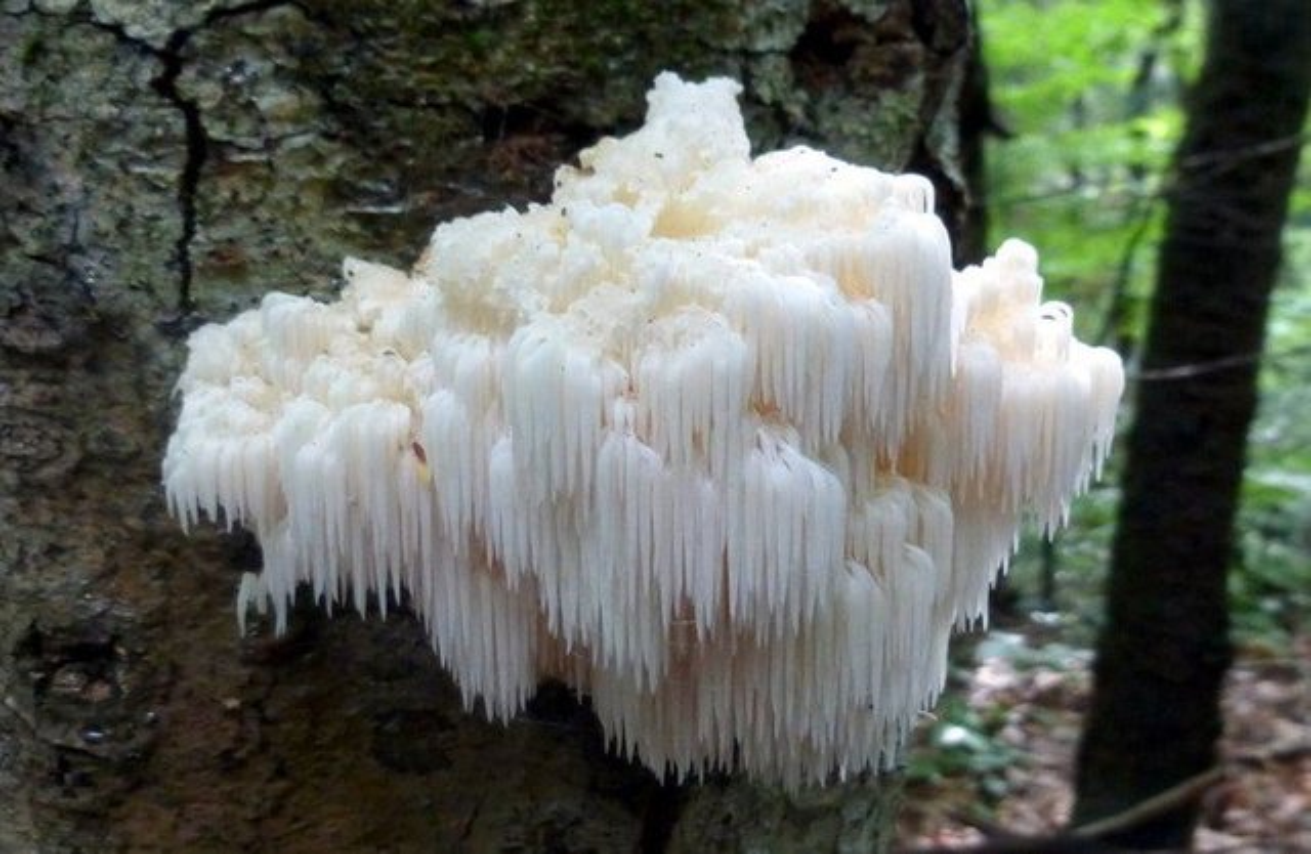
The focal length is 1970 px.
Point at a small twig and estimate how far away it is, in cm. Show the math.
Position in the image: (1150, 805)
Opposite edges: (1070, 834), (1223, 773)
Span in pixels = √((1223 − 1070)² + (834 − 773)²) = 165 px
Real span ≈ 18.0 cm
Depth = focal length × real span / span in pixels = 1970 × 18.0 / 165 = 214.9 cm
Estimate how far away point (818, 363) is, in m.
1.39
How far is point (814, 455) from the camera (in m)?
1.42
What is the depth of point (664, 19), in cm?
162.8
